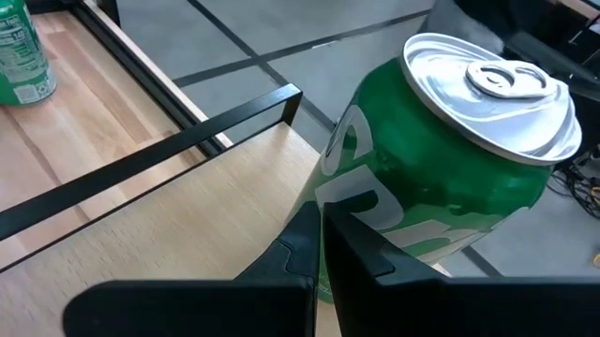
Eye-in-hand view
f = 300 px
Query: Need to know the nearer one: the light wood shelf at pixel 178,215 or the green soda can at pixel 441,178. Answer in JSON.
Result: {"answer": "green soda can"}
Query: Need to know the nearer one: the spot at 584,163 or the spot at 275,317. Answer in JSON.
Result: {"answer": "spot at 275,317"}
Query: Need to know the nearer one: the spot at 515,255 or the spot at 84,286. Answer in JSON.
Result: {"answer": "spot at 84,286"}
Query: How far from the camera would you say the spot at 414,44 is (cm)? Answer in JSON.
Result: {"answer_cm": 10.0}
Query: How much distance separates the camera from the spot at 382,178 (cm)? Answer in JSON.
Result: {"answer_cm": 9.4}
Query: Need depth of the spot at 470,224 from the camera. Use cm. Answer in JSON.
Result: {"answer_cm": 9.0}
